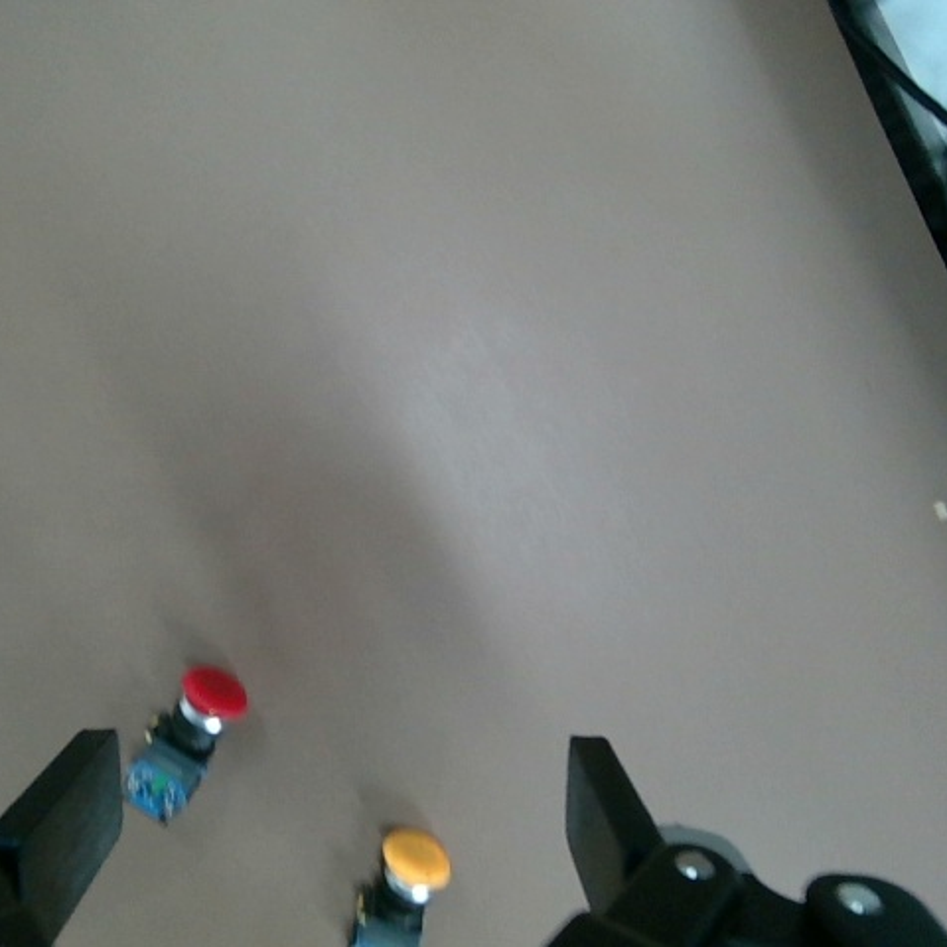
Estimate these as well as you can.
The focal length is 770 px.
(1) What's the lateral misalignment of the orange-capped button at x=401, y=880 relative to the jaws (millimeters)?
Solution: 13 millimeters to the right
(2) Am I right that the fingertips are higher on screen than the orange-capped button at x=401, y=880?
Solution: yes
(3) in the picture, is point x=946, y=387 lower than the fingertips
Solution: no
